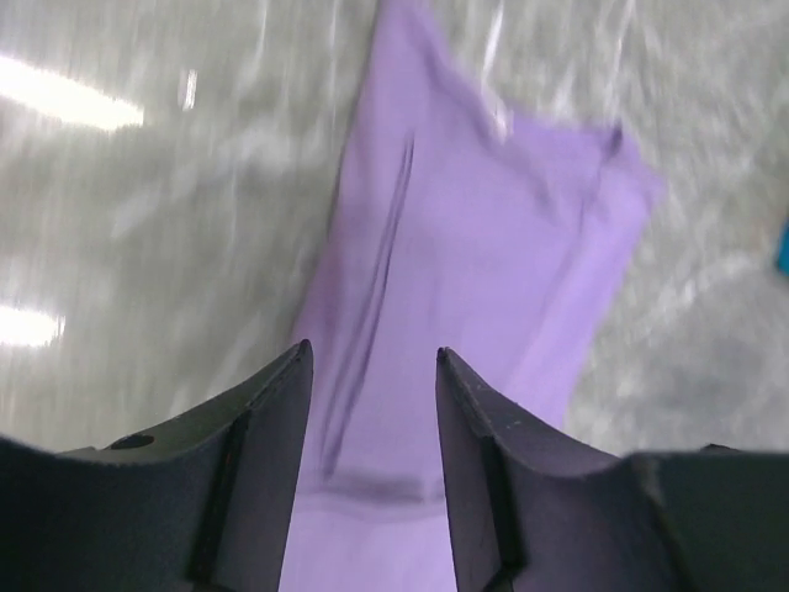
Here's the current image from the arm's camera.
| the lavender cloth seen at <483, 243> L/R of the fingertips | Right. |
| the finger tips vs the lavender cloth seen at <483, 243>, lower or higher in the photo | Lower. |
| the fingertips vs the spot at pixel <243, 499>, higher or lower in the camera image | Higher. |
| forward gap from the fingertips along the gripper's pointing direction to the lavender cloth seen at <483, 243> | 0.14 meters. |
